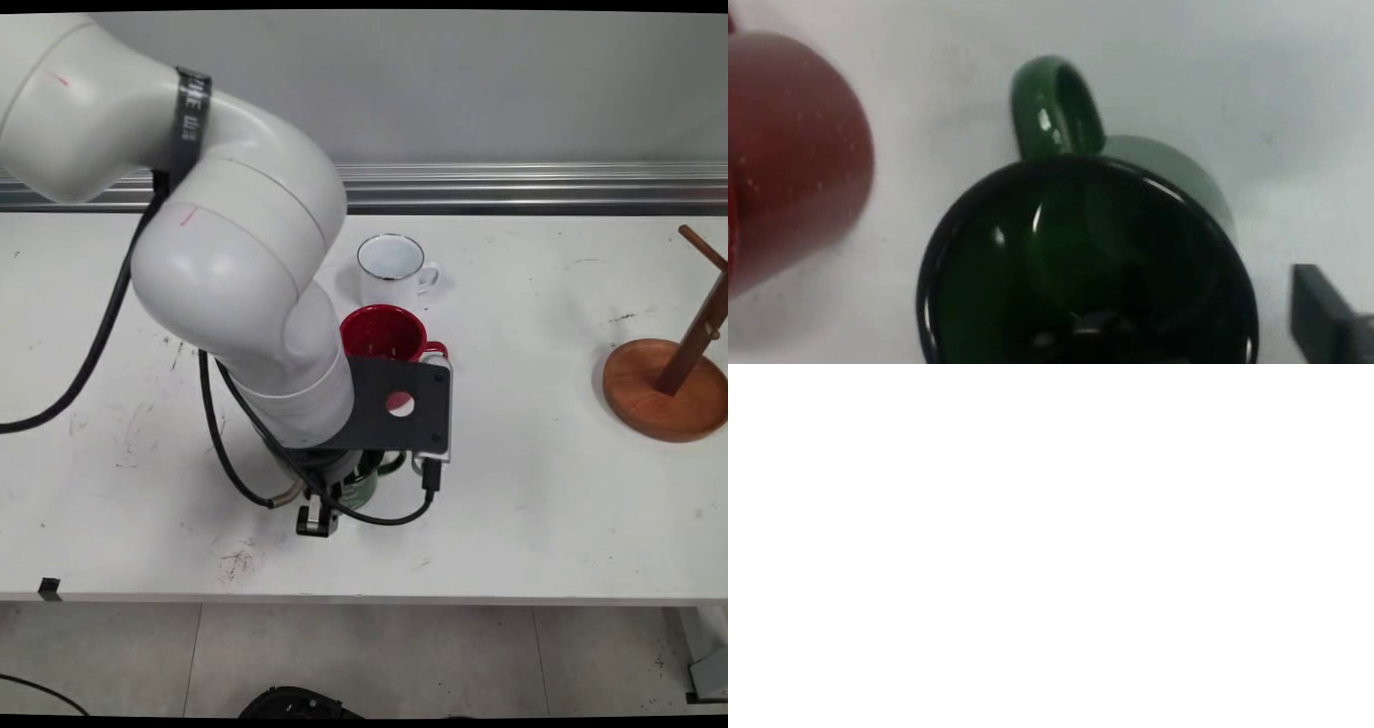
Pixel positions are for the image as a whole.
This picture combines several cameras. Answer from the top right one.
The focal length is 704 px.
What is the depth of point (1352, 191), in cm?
25.1
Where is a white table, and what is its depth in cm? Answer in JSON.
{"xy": [1252, 8], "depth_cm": 24.5}
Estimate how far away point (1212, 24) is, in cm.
24.8
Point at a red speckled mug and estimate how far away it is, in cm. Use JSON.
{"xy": [787, 148], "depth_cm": 23.4}
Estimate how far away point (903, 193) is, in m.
0.285
